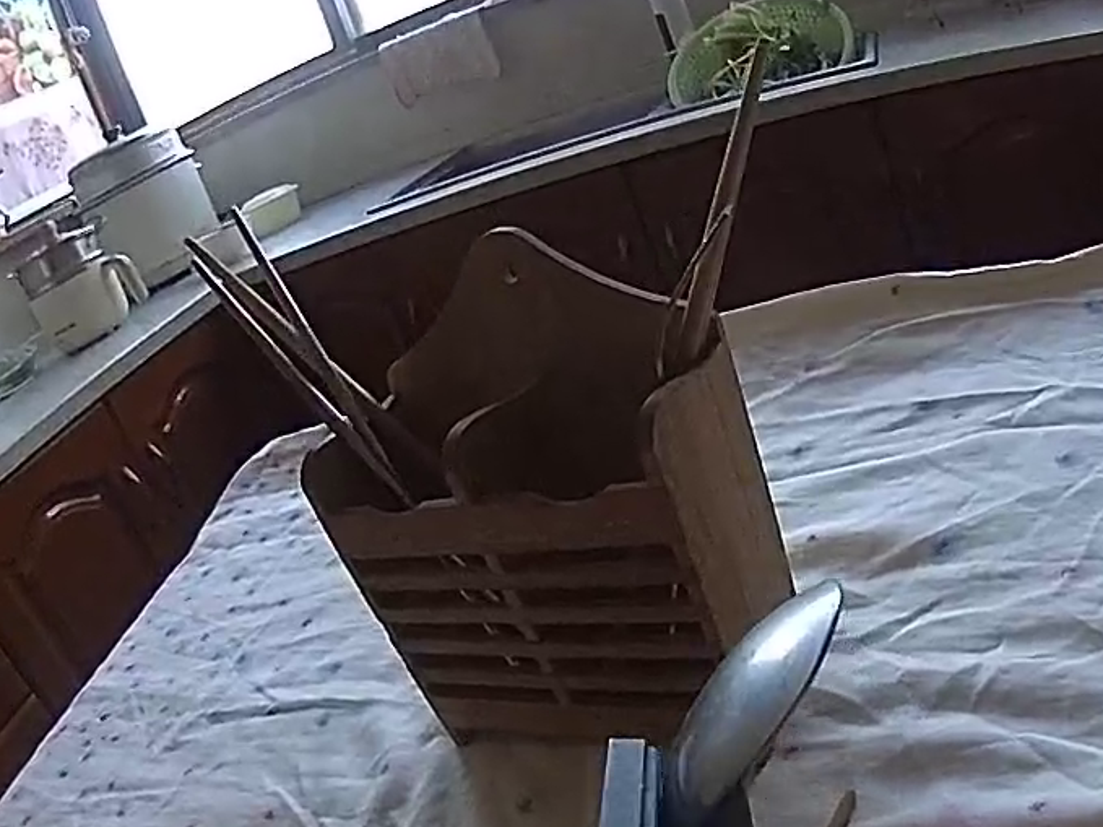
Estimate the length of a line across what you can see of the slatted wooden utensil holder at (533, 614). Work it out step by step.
Actual span ≈ 15.6 cm
Edges: (380, 622), (774, 515)
Span in the image = sqrt((774 - 380)^2 + (622 - 515)^2) = 408 px
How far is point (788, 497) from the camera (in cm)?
48.8
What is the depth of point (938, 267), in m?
1.314
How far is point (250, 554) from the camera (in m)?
0.646
